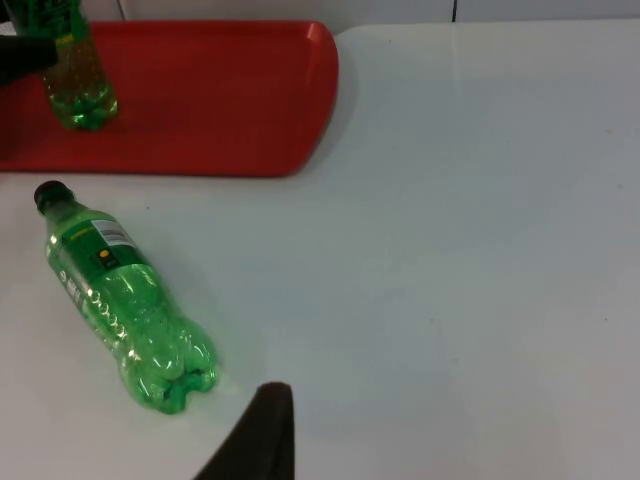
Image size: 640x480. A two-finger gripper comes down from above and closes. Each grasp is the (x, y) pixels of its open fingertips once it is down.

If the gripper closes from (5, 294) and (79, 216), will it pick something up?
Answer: No

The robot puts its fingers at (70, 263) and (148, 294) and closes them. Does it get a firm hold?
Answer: No

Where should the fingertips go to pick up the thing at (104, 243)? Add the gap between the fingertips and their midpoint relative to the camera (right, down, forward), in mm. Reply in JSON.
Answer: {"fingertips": [[57, 306], [154, 251]], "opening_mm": 81, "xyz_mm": [-162, 15, 469]}

